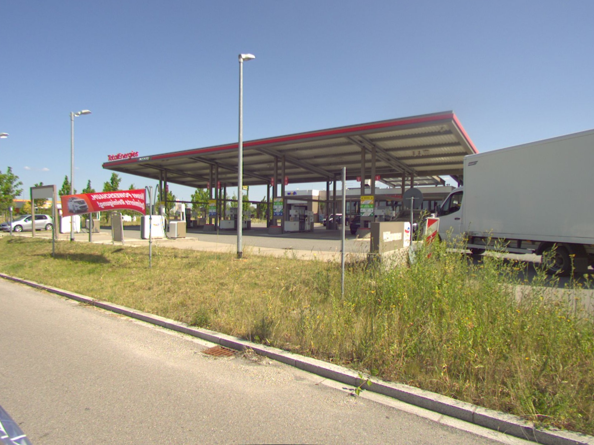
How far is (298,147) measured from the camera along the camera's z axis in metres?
25.6

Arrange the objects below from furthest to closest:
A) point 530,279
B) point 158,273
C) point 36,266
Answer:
point 36,266 > point 158,273 > point 530,279

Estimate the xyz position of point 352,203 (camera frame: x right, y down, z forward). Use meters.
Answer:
(7.21, -2.43, 48.85)

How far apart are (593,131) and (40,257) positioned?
1601 cm

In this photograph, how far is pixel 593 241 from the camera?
7862mm

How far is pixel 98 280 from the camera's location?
8.97 meters

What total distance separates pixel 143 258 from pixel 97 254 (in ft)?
7.56

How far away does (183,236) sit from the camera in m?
18.0

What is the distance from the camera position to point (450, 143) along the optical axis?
22.8 meters

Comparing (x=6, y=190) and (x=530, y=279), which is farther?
(x=6, y=190)

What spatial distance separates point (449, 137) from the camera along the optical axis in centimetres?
2157

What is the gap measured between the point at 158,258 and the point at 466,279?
23.7 ft

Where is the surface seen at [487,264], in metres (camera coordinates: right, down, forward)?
(2.56, 0.55, 5.12)

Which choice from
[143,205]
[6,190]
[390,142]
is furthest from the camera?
[6,190]

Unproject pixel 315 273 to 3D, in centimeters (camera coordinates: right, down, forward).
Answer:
(34, 93, 693)

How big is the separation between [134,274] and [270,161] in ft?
72.6

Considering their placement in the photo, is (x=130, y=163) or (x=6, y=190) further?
(x=6, y=190)

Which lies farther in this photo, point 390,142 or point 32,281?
point 390,142

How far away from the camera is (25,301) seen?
7260 mm

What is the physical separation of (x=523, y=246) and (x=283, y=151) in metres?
18.8

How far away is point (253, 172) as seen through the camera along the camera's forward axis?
113ft

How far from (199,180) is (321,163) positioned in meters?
15.1

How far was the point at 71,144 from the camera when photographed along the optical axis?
45.6 feet
